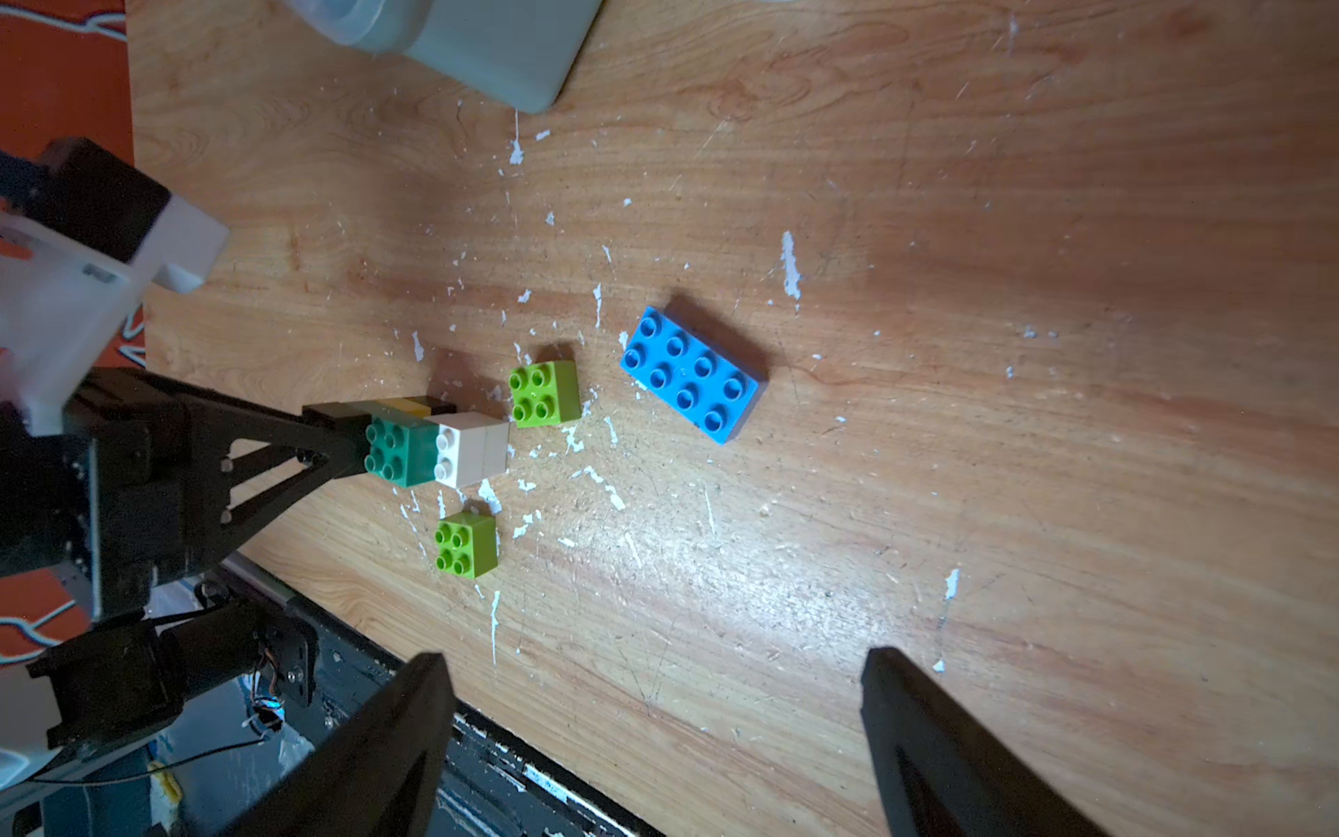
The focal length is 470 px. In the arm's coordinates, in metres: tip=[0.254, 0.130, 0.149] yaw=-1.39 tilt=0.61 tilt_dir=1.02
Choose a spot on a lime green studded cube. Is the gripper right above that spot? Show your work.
Lime green studded cube: at (546, 393)
Where the gripper would land: (795, 506)
Offset right in the picture ≈ -0.130 m
Offset up in the picture ≈ 0.047 m
Picture right, in the arm's axes = (cos(yaw), sin(yaw)) = (cos(-1.39), sin(-1.39)) = (0.180, -0.984)
Picture up, in the arm's axes = (-sin(yaw), cos(yaw)) = (0.984, 0.180)
Move = offset right · picture right + offset up · picture up = -0.130 · (0.180, -0.984) + 0.047 · (0.984, 0.180) = (0.023, 0.136) m
Target = tip + move = (0.254, 0.130) + (0.023, 0.136) = (0.277, 0.266) m
Length of the move = √(0.023² + 0.136²) = 0.138 m
Lined up (within 0.02 m)? 0.138 ≥ 0.02, so no
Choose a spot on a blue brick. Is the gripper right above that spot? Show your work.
Blue brick: at (708, 390)
Where the gripper would land: (795, 506)
Offset right in the picture ≈ -0.035 m
Offset up in the picture ≈ 0.050 m
Picture right, in the arm's axes = (cos(yaw), sin(yaw)) = (cos(-1.39), sin(-1.39)) = (0.180, -0.984)
Picture up, in the arm's axes = (-sin(yaw), cos(yaw)) = (0.984, 0.180)
Move = offset right · picture right + offset up · picture up = -0.035 · (0.180, -0.984) + 0.050 · (0.984, 0.180) = (0.043, 0.043) m
Target = tip + move = (0.254, 0.130) + (0.043, 0.043) = (0.297, 0.173) m
Length of the move = √(0.043² + 0.043²) = 0.061 m
Lined up (within 0.02 m)? 0.061 ≥ 0.02, so no
